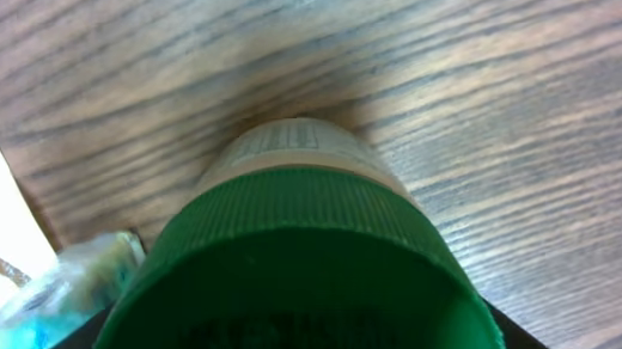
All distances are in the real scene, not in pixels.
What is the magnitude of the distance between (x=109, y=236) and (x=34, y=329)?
0.154 feet

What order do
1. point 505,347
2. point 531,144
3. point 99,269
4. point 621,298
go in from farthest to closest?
point 621,298
point 531,144
point 99,269
point 505,347

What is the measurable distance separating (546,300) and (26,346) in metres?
0.176

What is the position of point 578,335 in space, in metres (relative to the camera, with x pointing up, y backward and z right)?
(-0.067, -0.163, 0.112)

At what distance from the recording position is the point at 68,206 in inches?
5.42

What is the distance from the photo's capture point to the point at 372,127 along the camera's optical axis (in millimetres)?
134

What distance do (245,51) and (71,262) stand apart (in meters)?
0.087

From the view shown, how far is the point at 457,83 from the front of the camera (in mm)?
131

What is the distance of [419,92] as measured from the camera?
131 millimetres

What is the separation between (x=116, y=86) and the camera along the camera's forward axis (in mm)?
126

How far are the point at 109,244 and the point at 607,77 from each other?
0.181 metres

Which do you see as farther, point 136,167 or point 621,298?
point 621,298

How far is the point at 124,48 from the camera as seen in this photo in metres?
0.123

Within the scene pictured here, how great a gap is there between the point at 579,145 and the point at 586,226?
3.3 centimetres

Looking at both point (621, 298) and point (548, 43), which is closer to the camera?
point (548, 43)

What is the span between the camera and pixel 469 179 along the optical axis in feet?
0.463

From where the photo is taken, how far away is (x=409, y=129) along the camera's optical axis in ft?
0.442

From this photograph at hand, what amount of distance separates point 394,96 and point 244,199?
84mm

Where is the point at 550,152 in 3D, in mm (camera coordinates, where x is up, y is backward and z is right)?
(8, -139, 87)

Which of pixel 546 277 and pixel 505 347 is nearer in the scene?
pixel 505 347

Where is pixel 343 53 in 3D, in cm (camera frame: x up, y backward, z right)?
(4.0, -12.6, 1.1)

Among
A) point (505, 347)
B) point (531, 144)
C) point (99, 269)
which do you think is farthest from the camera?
point (531, 144)

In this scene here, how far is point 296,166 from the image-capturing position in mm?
74
